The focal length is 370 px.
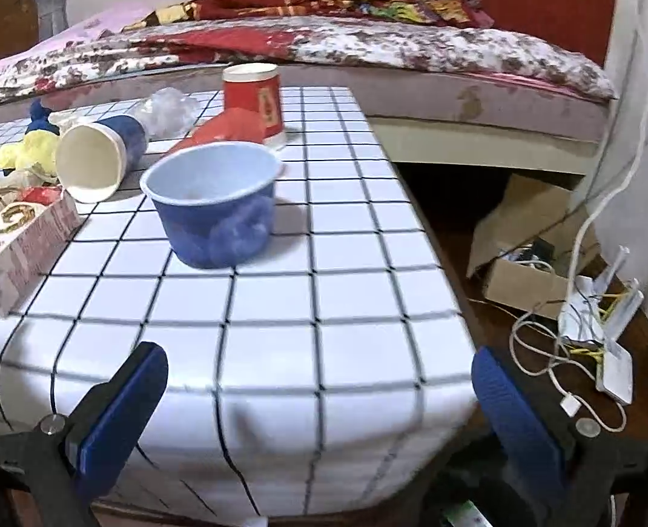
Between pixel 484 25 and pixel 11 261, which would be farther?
pixel 484 25

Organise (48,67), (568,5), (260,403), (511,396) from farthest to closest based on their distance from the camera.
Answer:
(568,5)
(48,67)
(260,403)
(511,396)

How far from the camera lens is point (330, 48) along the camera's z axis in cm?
58.3

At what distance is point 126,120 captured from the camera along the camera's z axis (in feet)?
0.975

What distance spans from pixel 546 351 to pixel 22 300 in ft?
2.867

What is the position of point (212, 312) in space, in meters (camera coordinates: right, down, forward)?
(-0.059, 0.027, 0.190)

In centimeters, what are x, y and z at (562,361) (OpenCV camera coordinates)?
(51.3, 21.9, 66.3)

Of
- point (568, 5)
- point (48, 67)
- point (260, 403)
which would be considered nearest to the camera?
point (260, 403)

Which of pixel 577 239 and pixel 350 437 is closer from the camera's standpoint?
pixel 350 437

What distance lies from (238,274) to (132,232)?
101 mm

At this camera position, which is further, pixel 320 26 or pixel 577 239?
pixel 320 26

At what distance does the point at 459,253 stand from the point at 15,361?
3.156 ft

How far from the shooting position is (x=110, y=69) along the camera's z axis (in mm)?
552

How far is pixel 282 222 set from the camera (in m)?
0.258

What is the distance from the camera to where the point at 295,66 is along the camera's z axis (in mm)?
592

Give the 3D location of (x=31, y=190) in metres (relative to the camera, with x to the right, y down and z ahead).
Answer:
(-0.236, -0.054, 0.228)

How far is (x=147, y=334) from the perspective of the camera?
0.176 m

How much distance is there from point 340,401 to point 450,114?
0.685 m

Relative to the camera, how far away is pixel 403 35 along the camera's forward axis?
2.056 ft

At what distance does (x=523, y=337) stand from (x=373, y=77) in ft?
2.062

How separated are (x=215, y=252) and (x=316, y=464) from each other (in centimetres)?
13.7

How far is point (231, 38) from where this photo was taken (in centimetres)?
58.0

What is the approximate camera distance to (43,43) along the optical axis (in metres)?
1.000
